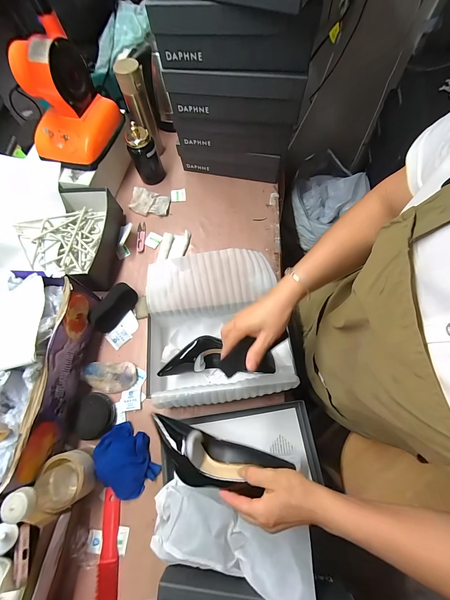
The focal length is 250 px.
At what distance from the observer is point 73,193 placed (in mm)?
681

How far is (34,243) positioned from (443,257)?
84.3 centimetres

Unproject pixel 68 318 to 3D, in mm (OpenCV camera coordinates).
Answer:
(-328, 38, 534)

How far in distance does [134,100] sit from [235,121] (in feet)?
0.942

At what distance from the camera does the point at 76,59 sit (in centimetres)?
58.1

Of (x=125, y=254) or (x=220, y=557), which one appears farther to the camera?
(x=125, y=254)

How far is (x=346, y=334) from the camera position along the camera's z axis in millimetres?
346

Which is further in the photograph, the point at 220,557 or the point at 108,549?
the point at 108,549

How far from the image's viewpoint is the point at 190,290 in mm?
536

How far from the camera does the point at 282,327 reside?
365 millimetres

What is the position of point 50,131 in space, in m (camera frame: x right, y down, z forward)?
(-0.434, -0.419, 0.631)

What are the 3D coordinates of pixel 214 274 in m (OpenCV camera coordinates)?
(-0.021, -0.052, 0.521)

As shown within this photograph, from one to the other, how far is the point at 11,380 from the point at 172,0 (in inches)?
28.20

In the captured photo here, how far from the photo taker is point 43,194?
0.708 meters

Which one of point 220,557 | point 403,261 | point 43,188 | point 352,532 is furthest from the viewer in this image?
point 43,188

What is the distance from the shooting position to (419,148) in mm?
280

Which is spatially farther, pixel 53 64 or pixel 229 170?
pixel 229 170

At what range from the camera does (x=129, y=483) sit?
51.1 cm

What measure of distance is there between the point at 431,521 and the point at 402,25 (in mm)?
1064

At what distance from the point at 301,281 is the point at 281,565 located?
43.5 cm

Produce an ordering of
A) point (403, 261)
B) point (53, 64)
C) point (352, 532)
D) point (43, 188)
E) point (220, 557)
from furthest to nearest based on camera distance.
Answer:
1. point (43, 188)
2. point (53, 64)
3. point (220, 557)
4. point (352, 532)
5. point (403, 261)

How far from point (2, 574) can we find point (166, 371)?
395 mm

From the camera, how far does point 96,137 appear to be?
675 mm
